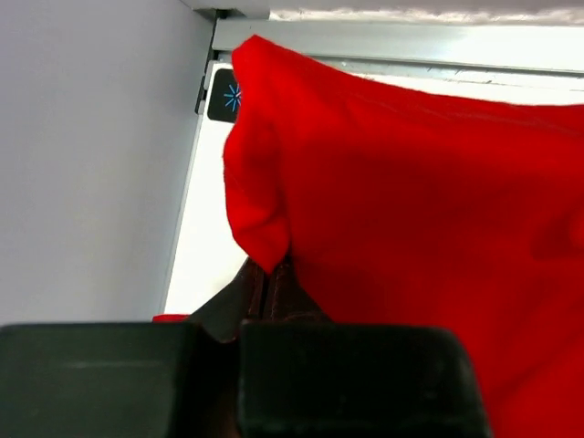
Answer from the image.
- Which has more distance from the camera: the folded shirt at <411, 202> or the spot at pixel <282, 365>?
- the folded shirt at <411, 202>
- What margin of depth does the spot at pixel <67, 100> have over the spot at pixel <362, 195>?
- 37 mm
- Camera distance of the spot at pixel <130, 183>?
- 245 mm
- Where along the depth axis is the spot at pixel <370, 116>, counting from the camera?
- 151 mm
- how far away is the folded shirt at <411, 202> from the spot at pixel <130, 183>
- 184 mm
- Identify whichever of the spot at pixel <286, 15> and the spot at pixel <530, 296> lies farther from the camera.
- the spot at pixel <286, 15>
